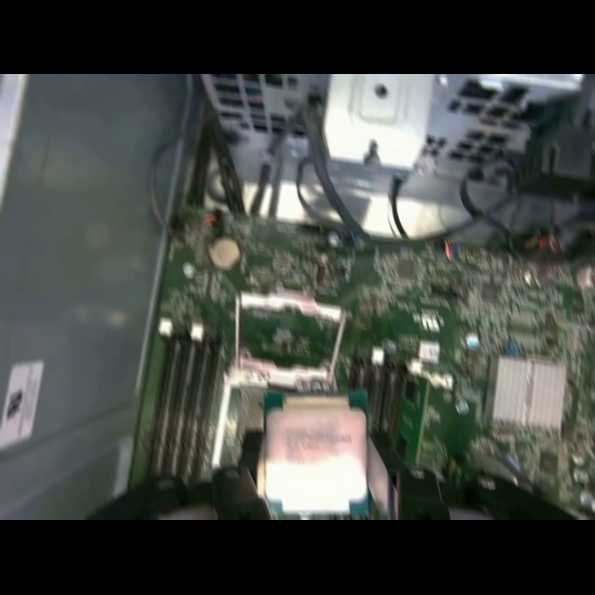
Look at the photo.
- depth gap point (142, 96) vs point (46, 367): 4.2 centimetres
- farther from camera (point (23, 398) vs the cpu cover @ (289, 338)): The cpu cover @ (289, 338)
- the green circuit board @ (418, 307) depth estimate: 24.8 centimetres
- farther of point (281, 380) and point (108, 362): Point (281, 380)
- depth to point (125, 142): 18.1 centimetres
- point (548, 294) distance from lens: 24.7 centimetres
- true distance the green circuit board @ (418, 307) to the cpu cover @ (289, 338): 8.9 centimetres
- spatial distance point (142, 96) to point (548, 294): 27.7 centimetres
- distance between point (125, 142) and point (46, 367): 11.1 centimetres
